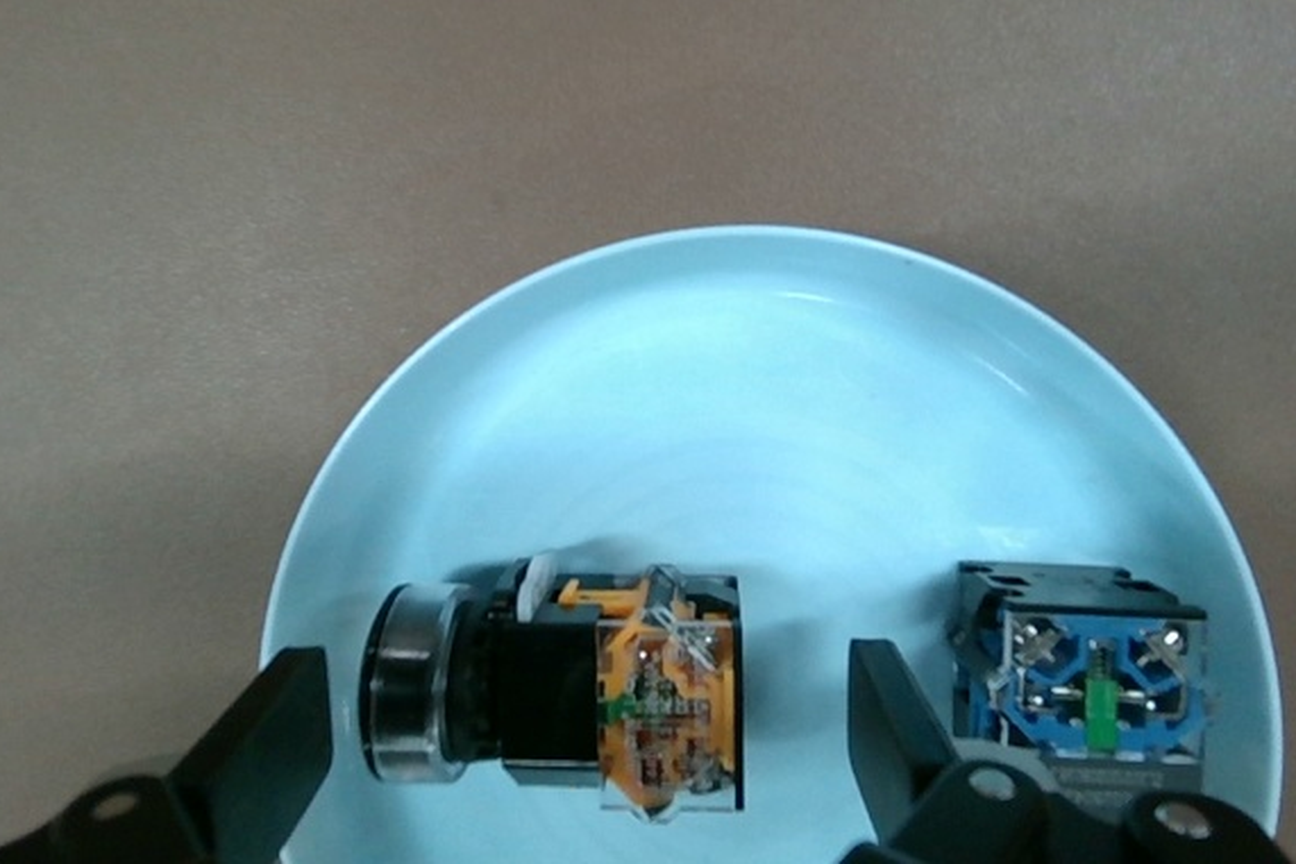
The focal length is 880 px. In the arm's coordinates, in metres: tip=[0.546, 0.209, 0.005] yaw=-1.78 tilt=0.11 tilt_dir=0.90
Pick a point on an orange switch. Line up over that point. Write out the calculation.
Orange switch: at (561, 681)
Going straight down, the gripper lands at: (594, 661)
Error right in the image: about -0.003 m
Error up in the image: about 0.003 m
Image right, in the arm's axes = (cos(yaw), sin(yaw)) = (cos(-1.78), sin(-1.78)) = (-0.208, -0.978)
Image up, in the arm's axes = (-sin(yaw), cos(yaw)) = (0.978, -0.208)
Move = error right * image right + error up * image up = -0.003 * (-0.208, -0.978) + 0.003 * (0.978, -0.208) = (0.004, 0.002) m
Goal = tip + move = (0.546, 0.209) + (0.004, 0.002) = (0.550, 0.211) m
Length of the move = sqrt(0.004^2 + 0.002^2) = 0.004 m
Lined up before moving (within 0.02 m)? 0.004 < 0.02, so yes
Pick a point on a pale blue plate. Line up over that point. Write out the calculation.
Pale blue plate: at (779, 386)
Going straight down, the gripper lands at: (594, 661)
Error right in the image: about 0.035 m
Error up in the image: about 0.050 m
Image right, in the arm's axes = (cos(yaw), sin(yaw)) = (cos(-1.78), sin(-1.78)) = (-0.208, -0.978)
Image up, in the arm's axes = (-sin(yaw), cos(yaw)) = (0.978, -0.208)
Move = error right * image right + error up * image up = 0.035 * (-0.208, -0.978) + 0.050 * (0.978, -0.208) = (0.042, -0.045) m
Goal = tip + move = (0.546, 0.209) + (0.042, -0.045) = (0.588, 0.164) m
Length of the move = sqrt(0.042^2 + (-0.045)^2) = 0.062 m
Lined up before moving (within 0.02 m)? 0.062 >= 0.02, so no
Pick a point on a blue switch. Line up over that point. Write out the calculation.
Blue switch: at (1081, 658)
Going straight down, the gripper lands at: (594, 661)
Error right in the image: about 0.083 m
Error up in the image: about 0.007 m
Image right, in the arm's axes = (cos(yaw), sin(yaw)) = (cos(-1.78), sin(-1.78)) = (-0.208, -0.978)
Image up, in the arm's axes = (-sin(yaw), cos(yaw)) = (0.978, -0.208)
Move = error right * image right + error up * image up = 0.083 * (-0.208, -0.978) + 0.007 * (0.978, -0.208) = (-0.010, -0.083) m
Goal = tip + move = (0.546, 0.209) + (-0.010, -0.083) = (0.536, 0.126) m
Length of the move = sqrt((-0.010)^2 + (-0.083)^2) = 0.084 m
Lined up before moving (within 0.02 m)? 0.084 >= 0.02, so no
